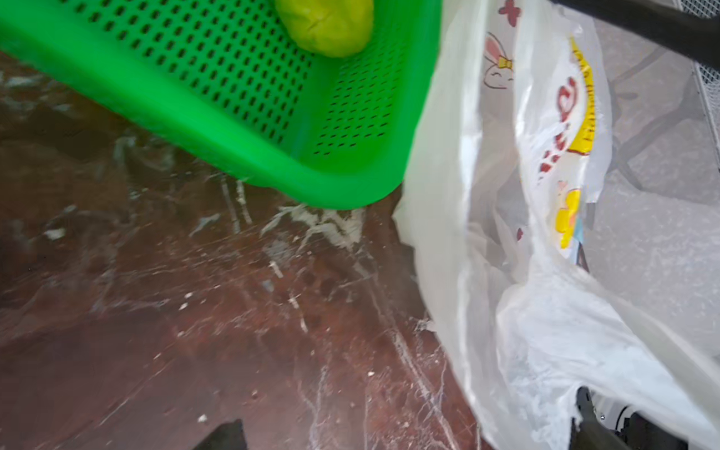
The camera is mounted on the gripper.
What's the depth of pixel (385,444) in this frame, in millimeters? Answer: 284 millimeters
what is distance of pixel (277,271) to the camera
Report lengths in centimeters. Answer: 26.1 centimeters
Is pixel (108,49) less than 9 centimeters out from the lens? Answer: no
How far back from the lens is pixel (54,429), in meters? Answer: 0.185 meters
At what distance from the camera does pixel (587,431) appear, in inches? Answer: 3.2 inches
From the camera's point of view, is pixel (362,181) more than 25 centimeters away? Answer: no
